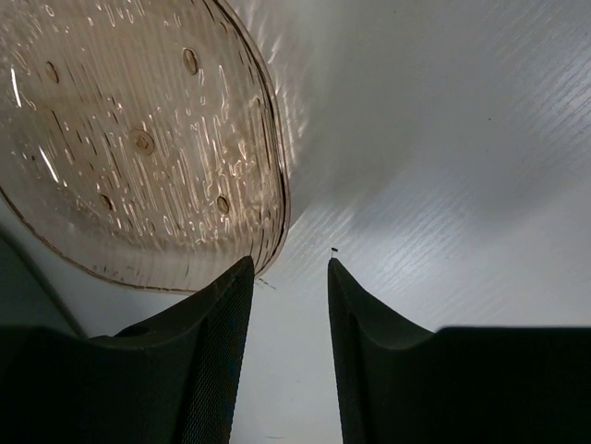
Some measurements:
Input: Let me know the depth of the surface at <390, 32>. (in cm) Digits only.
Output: 12.1
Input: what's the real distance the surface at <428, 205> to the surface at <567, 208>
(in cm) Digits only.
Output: 5.1
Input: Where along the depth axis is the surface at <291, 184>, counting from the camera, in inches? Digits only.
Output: 6.2
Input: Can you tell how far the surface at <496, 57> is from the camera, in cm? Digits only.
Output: 11.9
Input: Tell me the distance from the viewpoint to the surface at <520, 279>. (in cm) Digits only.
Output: 15.8
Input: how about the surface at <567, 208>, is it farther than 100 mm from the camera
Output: yes
